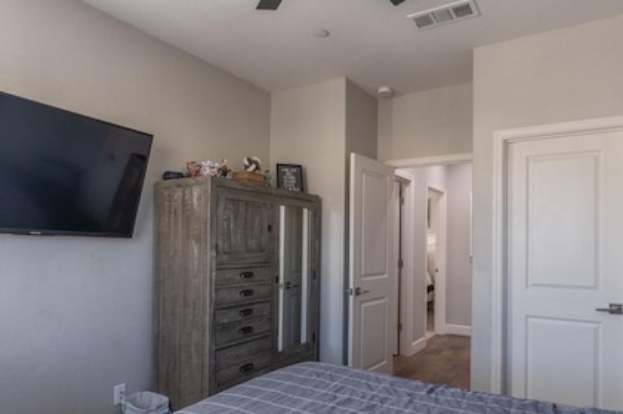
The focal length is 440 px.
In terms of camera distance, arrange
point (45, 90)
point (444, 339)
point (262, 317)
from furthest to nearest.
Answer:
point (444, 339) > point (262, 317) > point (45, 90)

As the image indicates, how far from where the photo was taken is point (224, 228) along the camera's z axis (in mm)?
2789

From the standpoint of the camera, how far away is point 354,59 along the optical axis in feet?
11.2

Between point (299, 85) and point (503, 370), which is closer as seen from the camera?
point (503, 370)

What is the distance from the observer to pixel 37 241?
2.39 meters

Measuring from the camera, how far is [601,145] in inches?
109

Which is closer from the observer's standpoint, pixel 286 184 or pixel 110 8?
pixel 110 8

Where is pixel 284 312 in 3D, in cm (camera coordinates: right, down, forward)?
(-20, 82, 332)

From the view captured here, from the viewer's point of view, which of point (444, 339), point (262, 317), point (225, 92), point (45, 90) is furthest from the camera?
point (444, 339)

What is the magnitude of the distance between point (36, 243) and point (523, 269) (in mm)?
2999

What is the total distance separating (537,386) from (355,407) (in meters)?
1.85

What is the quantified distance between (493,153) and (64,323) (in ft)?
9.65

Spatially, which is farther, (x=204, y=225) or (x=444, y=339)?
(x=444, y=339)

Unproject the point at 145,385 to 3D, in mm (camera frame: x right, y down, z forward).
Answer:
(-1124, 1215, 2909)

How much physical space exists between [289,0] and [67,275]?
2.04 metres

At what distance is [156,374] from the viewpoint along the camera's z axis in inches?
115

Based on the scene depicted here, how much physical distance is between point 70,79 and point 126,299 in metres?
1.37

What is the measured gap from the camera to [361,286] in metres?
3.69

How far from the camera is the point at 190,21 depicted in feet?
9.42

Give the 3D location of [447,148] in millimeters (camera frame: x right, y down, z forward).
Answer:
(1214, -511, 3891)

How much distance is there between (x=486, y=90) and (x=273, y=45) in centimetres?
155

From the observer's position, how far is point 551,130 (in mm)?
2877

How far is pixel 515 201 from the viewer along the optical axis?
3.01 m
